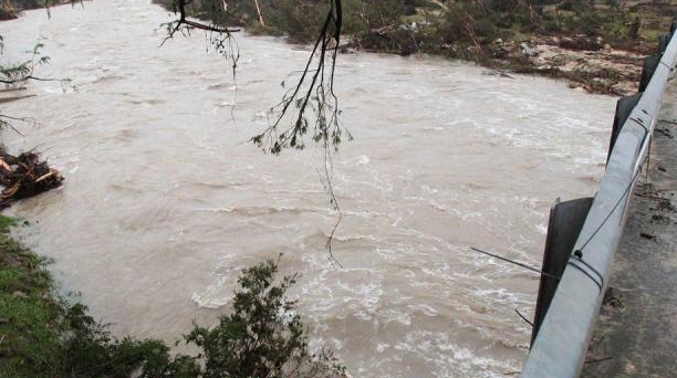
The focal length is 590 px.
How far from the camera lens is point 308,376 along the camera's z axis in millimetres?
5235

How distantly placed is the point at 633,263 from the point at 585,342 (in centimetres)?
150

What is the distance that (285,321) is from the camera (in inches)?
255

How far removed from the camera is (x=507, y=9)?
23.6 meters

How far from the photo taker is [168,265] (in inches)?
303

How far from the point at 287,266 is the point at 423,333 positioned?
2112 mm

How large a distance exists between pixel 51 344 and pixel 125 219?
364 cm

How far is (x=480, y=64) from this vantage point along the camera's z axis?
18191 mm

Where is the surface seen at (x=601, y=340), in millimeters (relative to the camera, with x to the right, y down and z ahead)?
(997, 584, 2288)

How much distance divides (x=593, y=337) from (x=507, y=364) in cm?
375

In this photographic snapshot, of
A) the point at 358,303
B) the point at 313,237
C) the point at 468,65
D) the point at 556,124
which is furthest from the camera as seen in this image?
the point at 468,65

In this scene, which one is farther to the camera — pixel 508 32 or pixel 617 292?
pixel 508 32

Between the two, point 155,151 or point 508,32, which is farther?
point 508,32

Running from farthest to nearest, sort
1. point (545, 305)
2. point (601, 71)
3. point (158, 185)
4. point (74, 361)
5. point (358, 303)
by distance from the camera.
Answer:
point (601, 71) > point (158, 185) > point (358, 303) > point (74, 361) > point (545, 305)

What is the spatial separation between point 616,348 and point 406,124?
1097 centimetres

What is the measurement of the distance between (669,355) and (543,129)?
34.2 feet

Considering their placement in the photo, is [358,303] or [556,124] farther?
[556,124]

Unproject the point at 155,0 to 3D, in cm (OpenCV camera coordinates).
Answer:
(-1481, -1509, 4755)

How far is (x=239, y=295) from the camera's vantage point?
487cm

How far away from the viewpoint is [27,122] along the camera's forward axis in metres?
14.8

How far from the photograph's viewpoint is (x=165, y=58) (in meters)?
21.9

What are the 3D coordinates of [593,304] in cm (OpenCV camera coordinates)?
(72, 33, 172)

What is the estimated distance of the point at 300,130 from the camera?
3.50 meters
